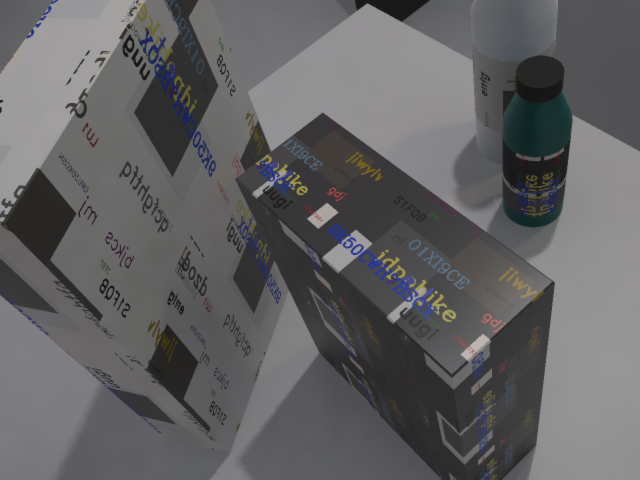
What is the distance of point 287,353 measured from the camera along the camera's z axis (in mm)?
539

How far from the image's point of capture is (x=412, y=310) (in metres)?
0.300

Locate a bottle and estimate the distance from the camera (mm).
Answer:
(536, 143), 477 mm

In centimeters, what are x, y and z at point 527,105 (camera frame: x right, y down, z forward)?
(13.7, -8.9, 46.5)

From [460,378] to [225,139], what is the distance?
0.735 ft

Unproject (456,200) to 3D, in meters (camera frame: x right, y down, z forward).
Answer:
(0.114, -0.033, 0.586)

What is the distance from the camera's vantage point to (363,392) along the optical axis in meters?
0.486

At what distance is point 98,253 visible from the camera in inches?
13.11

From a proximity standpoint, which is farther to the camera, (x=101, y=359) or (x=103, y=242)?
(x=101, y=359)

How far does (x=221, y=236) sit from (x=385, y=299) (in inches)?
6.77

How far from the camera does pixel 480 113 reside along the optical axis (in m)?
0.568

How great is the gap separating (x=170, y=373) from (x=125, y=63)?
17.8cm

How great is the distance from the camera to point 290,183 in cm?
35.5

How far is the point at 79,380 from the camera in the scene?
0.564 metres

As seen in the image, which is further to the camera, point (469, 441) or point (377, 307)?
point (469, 441)

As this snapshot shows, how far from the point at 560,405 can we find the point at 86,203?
33.4cm

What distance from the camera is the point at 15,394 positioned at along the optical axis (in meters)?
0.570
